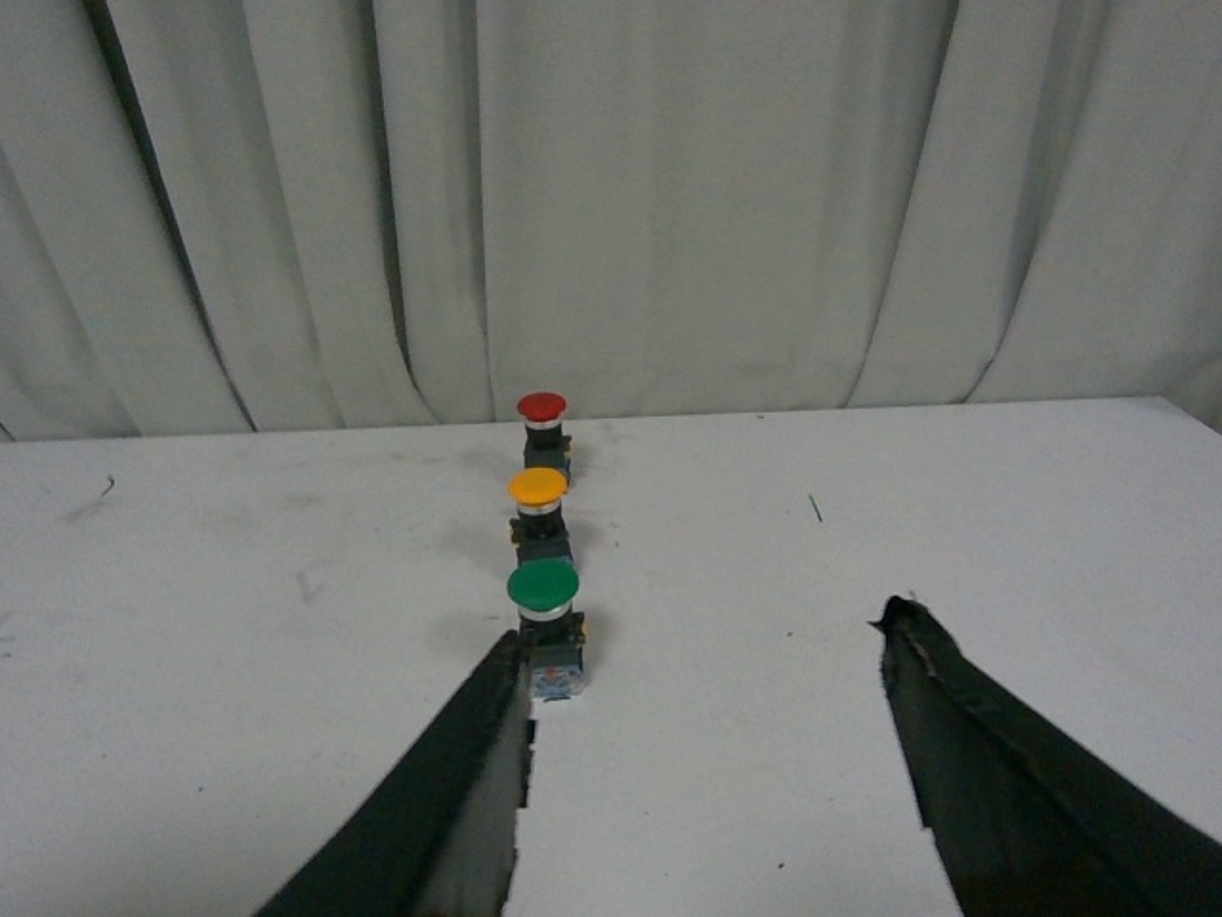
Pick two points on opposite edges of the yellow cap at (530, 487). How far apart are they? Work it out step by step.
Real size ≈ 3.7 cm
Endpoints: (508, 487), (566, 487)
Apparent size = 566 − 508 = 58 px
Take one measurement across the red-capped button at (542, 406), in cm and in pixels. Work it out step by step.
Real size ≈ 3.6 cm
Endpoints: (518, 406), (566, 406)
Apparent size = 566 − 518 = 48 px
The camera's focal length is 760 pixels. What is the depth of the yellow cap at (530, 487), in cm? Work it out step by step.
Distance from the camera = focal length × real size ÷ apparent size = 760 × 3.7 ÷ 58 = 48.5 cm
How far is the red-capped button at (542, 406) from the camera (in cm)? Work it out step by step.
Distance from the camera = focal length × real size ÷ apparent size = 760 × 3.6 ÷ 48 = 57.0 cm
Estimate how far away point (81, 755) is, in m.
0.41
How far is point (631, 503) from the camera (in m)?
0.60
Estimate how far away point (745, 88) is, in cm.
54.6
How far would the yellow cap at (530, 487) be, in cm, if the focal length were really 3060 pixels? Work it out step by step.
Distance from the camera = focal length × real size ÷ apparent size = 3060 × 3.7 ÷ 58 = 195.2 cm
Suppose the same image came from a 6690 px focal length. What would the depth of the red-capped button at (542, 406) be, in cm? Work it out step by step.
Distance from the camera = focal length × real size ÷ apparent size = 6690 × 3.6 ÷ 48 = 501.8 cm
